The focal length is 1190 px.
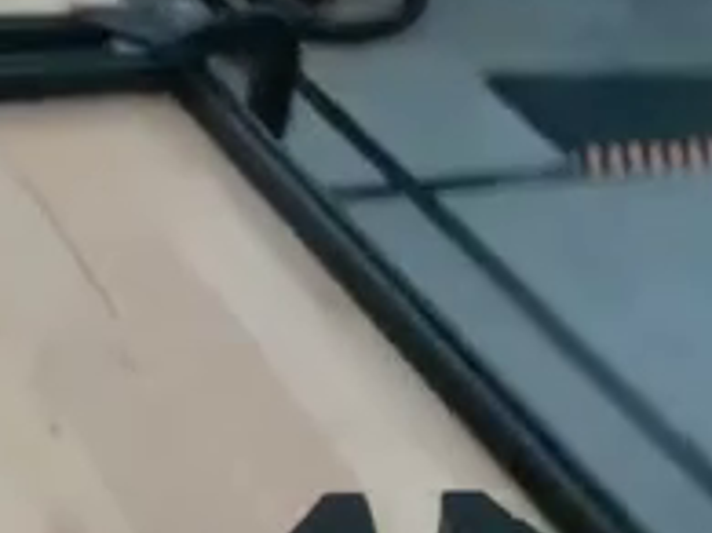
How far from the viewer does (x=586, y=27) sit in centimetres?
343.1

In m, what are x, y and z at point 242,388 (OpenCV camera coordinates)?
(-0.049, 0.052, 0.495)

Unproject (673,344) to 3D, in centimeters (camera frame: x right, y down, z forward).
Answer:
(57.6, 14.7, 219.4)

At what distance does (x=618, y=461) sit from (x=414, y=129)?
1.041 meters

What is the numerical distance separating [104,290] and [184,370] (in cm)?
6.3

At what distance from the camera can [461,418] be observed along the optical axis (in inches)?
20.15

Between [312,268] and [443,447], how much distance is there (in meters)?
0.130

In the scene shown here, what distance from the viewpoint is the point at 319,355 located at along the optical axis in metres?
0.527

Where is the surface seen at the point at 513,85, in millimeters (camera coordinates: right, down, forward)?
(382, -444, 2991)

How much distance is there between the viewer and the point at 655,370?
2.115 metres

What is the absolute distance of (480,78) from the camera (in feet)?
9.809

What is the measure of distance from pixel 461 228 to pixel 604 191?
0.437 m

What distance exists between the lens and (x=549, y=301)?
222.4cm

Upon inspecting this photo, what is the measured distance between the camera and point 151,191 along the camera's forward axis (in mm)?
609

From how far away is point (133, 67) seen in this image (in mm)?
681

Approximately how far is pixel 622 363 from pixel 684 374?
0.376 feet

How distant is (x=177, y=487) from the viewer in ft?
1.436
